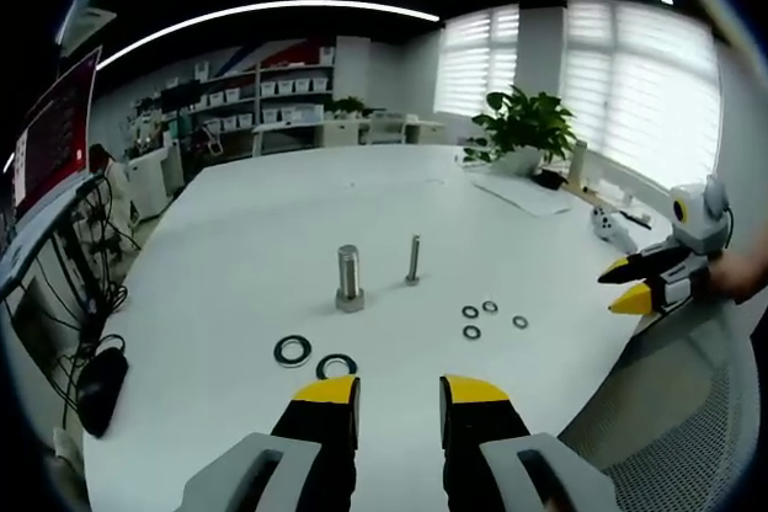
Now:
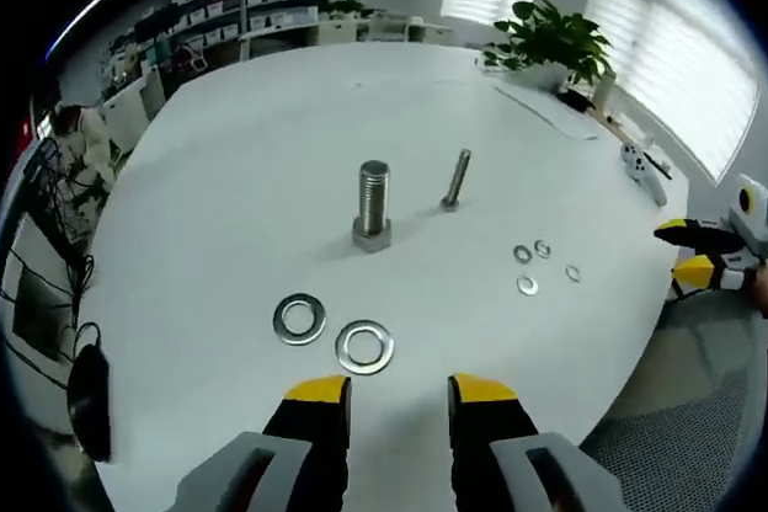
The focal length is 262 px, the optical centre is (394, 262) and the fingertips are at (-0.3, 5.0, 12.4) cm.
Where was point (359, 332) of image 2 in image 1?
[335, 362]
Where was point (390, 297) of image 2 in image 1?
[360, 341]
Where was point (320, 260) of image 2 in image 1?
[310, 315]
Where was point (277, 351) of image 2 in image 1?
[274, 371]
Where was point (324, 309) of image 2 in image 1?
[311, 347]
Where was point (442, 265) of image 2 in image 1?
[402, 321]
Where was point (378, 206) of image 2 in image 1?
[351, 277]
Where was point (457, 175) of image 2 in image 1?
[413, 255]
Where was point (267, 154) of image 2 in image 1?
[275, 240]
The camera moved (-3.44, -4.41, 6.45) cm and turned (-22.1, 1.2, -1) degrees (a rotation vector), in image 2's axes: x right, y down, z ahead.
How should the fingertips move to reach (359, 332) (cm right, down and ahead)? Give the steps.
In image 1: (335, 362)
Lens distortion: too large to triangulate
Depth by eye ≈ 16.1 cm
Right of the camera ≈ -2.2 cm
Down from the camera ≈ 4.5 cm
From the fingertips = (right, down, depth) - fingertips = (-2.2, 4.5, 16.1) - (-0.3, 5.0, 12.4) = (-1.9, -0.5, 3.7) cm
Between the fingers? no
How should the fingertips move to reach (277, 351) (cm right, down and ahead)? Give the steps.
In image 1: (274, 371)
Lens distortion: too large to triangulate
Depth by eye ≈ 14.8 cm
Right of the camera ≈ -7.5 cm
Down from the camera ≈ 5.7 cm
From the fingertips = (right, down, depth) - fingertips = (-7.5, 5.7, 14.8) - (-0.3, 5.0, 12.4) = (-7.2, 0.7, 2.4) cm
Between the fingers? no
